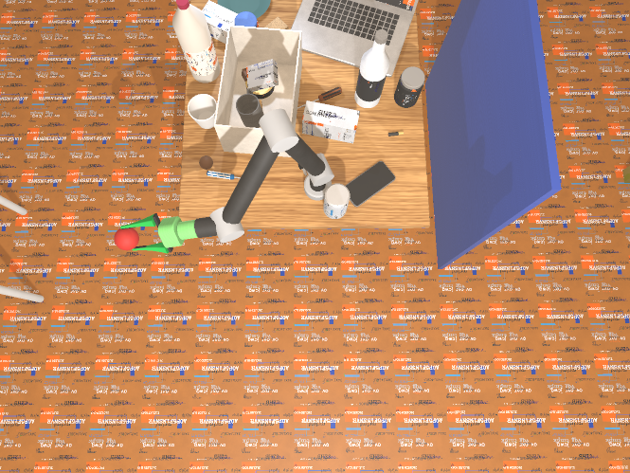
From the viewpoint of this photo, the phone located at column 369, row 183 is 1.47 m away.
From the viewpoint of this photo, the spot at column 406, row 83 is 1.42 m away.
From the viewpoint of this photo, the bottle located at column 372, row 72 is 1.35 m away.
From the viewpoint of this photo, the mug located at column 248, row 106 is 1.46 m away.
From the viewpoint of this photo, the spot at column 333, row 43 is 1.57 m away.
